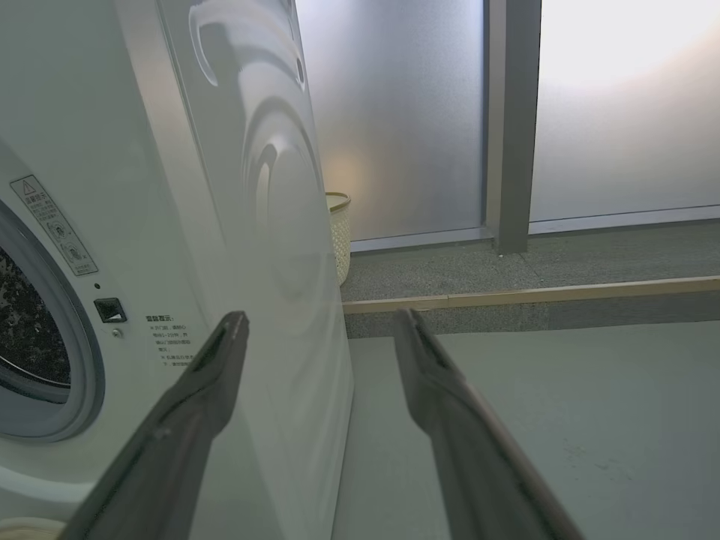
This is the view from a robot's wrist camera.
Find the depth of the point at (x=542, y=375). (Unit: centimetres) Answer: 89 centimetres
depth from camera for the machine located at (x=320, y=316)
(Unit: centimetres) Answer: 57 centimetres
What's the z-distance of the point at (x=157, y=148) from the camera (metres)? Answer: 0.21 metres
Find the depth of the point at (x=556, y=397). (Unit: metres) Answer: 0.82 metres
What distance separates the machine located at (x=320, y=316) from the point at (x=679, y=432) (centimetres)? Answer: 70 centimetres
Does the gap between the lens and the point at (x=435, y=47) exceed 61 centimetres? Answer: yes
